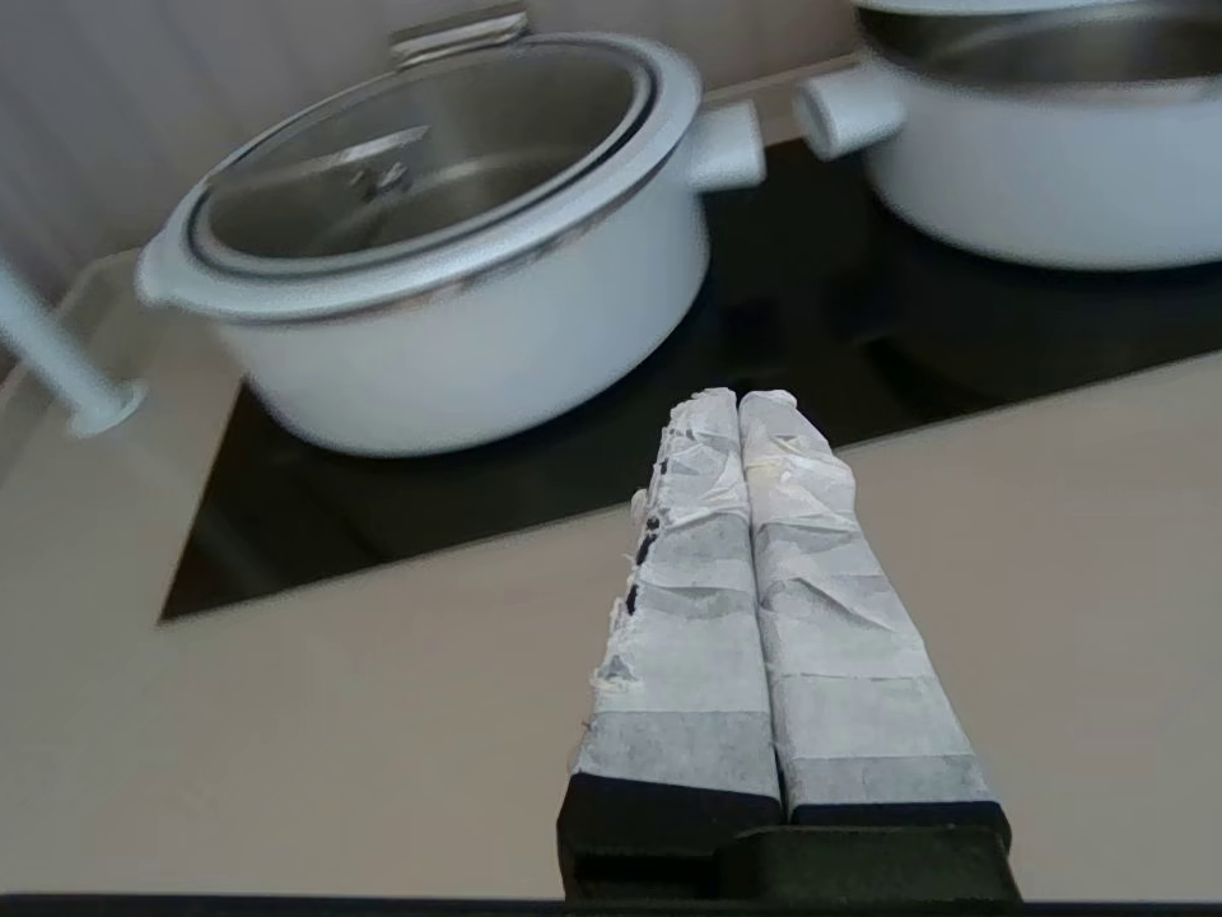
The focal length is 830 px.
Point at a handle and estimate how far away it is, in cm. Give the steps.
Position in the image: (850, 110)
Edge pixels: (801, 127), (898, 92)
Size in pixels = √((898 - 801)² + (127 - 92)²) = 103 px
Actual size ≈ 6.3 cm
Depth = focal length × actual size / size in pixels = 830 × 6.3 / 103 = 50.8 cm
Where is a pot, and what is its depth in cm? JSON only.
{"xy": [1133, 135], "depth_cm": 41.8}
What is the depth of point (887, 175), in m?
0.535
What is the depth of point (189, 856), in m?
0.351
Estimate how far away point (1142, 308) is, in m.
0.450
